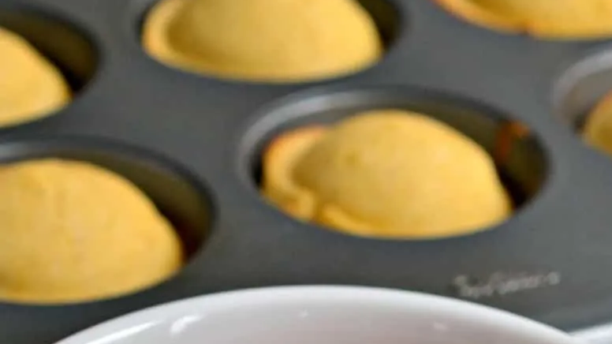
[request] If you measured the cornbread muffin located at (385, 177) with a tape, what would you get along its longest side?
[reply] around 6.4 centimetres
